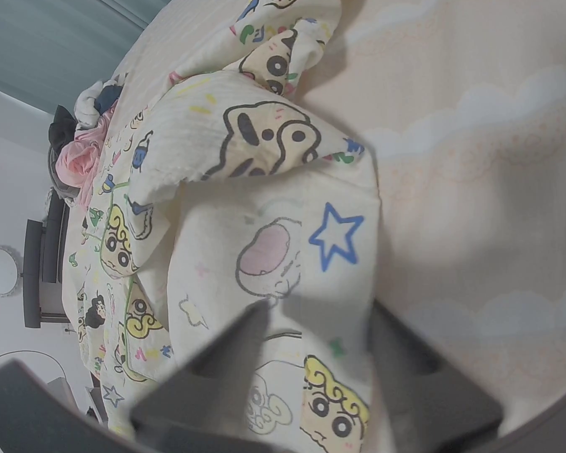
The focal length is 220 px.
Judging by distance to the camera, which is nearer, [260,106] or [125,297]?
[260,106]

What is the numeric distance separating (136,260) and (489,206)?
169 millimetres

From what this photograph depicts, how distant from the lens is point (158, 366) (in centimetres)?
14.4

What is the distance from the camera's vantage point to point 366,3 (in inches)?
3.12

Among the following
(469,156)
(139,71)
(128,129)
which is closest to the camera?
(469,156)

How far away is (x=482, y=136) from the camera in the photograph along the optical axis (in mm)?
53

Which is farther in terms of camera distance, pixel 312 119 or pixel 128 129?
pixel 128 129

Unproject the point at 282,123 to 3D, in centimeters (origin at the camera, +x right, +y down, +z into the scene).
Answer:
(-0.1, -4.0, 7.8)

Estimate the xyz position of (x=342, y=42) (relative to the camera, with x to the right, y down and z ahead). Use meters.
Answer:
(0.032, -0.102, 0.090)

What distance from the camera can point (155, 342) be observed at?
146mm

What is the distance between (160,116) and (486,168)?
13.5 centimetres

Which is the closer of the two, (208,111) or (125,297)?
(208,111)

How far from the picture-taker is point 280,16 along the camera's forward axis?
0.086m

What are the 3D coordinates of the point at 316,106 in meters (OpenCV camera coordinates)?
(0.016, -0.062, 0.100)

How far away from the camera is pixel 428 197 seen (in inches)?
2.67

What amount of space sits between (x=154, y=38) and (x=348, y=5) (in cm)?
76.2

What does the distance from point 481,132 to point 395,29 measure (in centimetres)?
7.0

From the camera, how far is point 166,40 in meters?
0.352

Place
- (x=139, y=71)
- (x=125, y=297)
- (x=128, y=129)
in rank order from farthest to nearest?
(x=139, y=71) > (x=128, y=129) > (x=125, y=297)

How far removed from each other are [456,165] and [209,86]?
10.9 cm

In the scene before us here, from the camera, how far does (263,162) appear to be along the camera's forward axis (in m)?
0.080

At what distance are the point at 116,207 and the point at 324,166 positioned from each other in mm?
129

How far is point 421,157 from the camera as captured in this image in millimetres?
69
